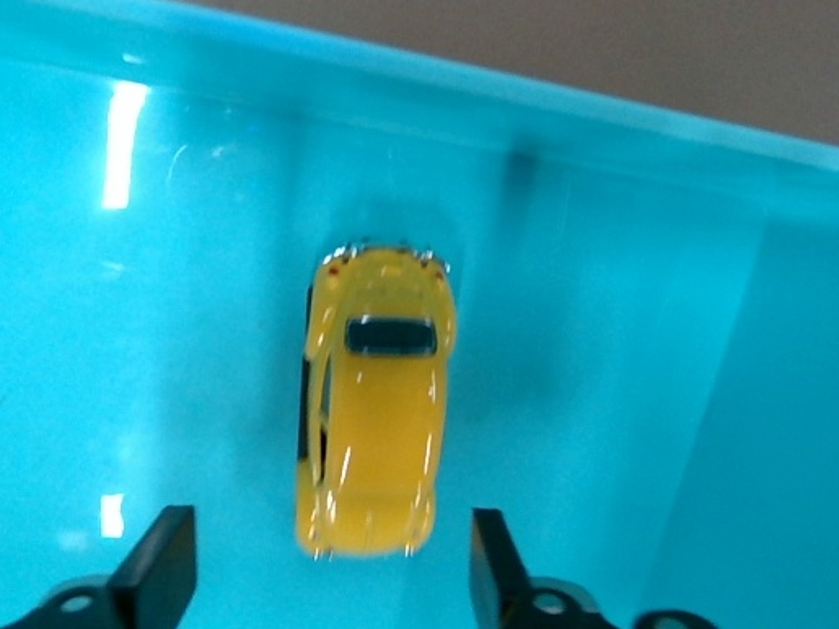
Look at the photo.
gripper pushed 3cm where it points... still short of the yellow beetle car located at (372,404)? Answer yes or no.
no
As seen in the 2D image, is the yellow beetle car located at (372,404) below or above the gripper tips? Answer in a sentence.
The yellow beetle car located at (372,404) appears above the gripper tips in the 2D image.
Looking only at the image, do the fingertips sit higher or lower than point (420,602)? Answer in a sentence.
The fingertips are higher in the image.
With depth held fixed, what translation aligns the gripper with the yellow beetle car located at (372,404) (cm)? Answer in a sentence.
It needs 1.0cm right and 3.1cm up.
